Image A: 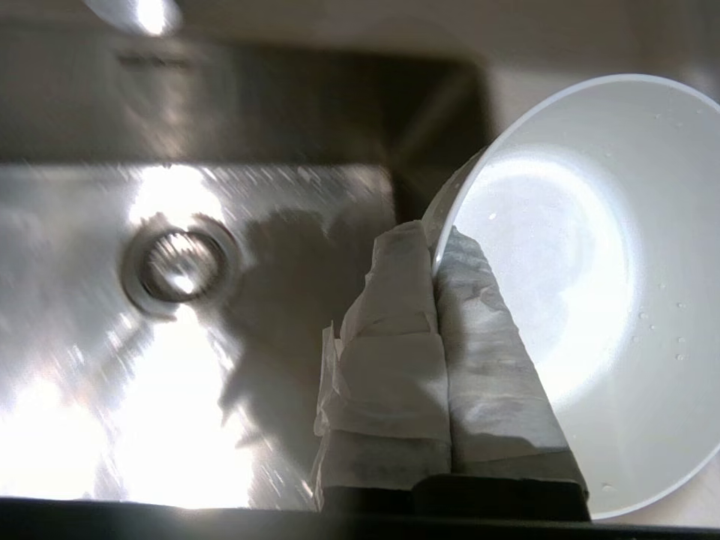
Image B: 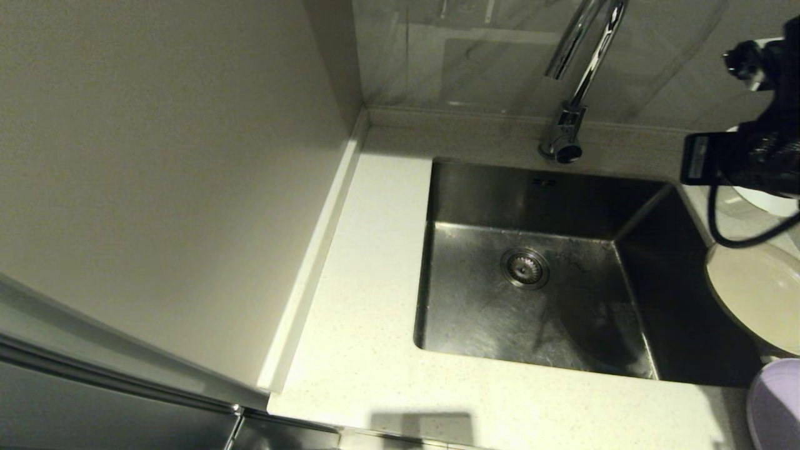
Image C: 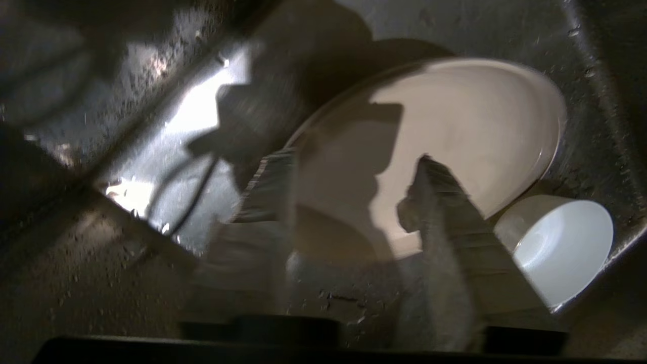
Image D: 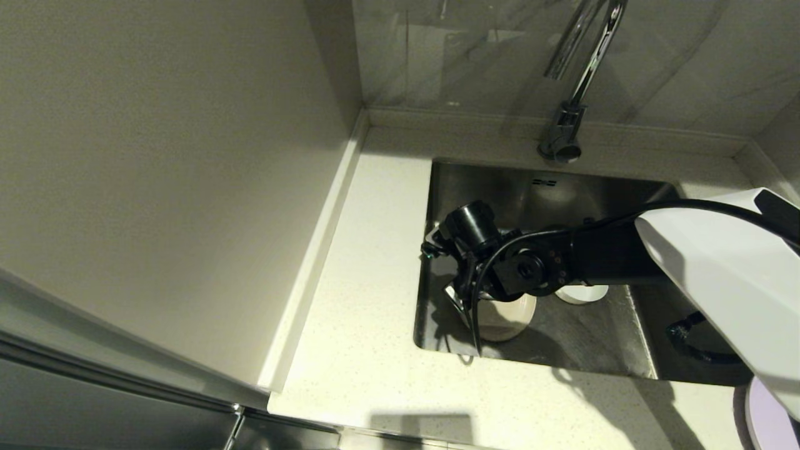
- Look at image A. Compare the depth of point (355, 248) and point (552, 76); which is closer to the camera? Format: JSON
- {"estimate": "point (552, 76)"}
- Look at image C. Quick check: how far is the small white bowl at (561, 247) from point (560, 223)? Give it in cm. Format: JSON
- {"estimate_cm": 2.8}
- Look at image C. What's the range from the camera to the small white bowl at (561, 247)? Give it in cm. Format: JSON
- {"estimate_cm": 34.3}
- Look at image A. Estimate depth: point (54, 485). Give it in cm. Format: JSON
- {"estimate_cm": 43.6}
